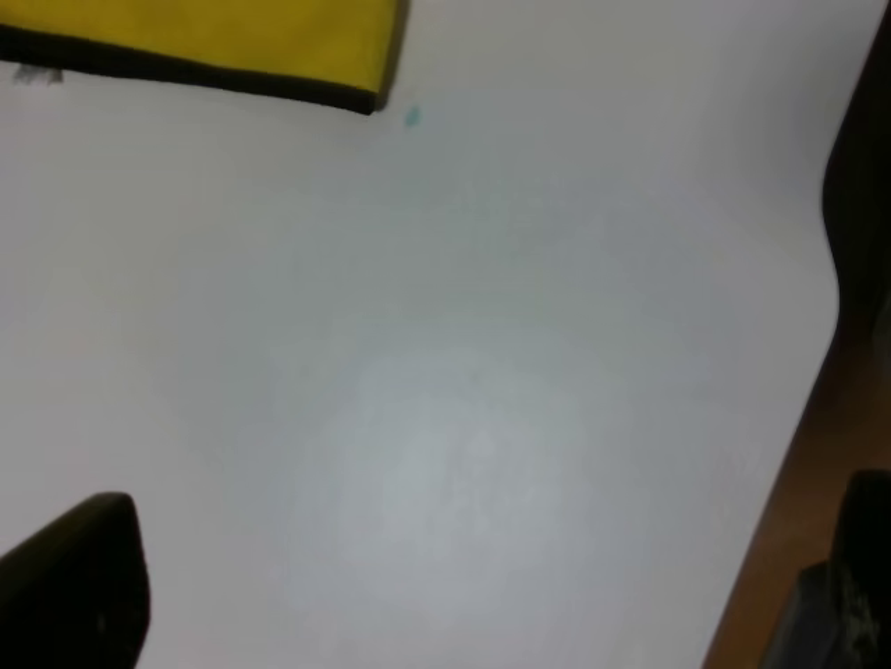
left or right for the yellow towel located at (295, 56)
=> Left.
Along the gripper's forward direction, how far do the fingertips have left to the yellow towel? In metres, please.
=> 0.301 m.
